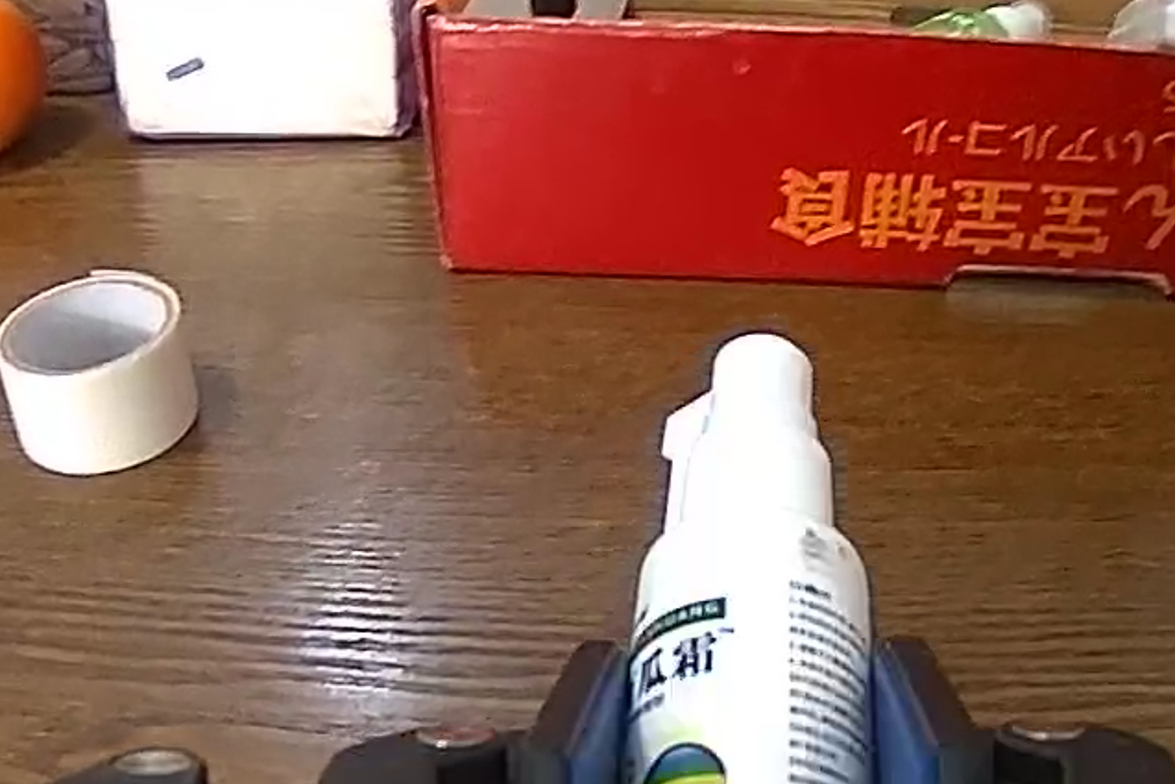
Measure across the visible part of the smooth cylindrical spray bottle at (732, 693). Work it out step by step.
Actual size ≈ 2.4 cm
Opposite edges: (629, 695), (871, 691)
Size in pixels = √((871 - 629)² + (695 - 691)²) = 242 px
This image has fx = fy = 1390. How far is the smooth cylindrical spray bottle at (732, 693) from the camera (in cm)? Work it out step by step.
Depth = focal length × actual size / size in pixels = 1390 × 2.4 / 242 = 13.8 cm
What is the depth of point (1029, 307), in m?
0.350
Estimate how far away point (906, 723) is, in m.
0.118
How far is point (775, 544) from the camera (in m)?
0.145
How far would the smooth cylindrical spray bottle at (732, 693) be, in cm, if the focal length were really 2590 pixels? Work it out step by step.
Depth = focal length × actual size / size in pixels = 2590 × 2.4 / 242 = 25.7 cm
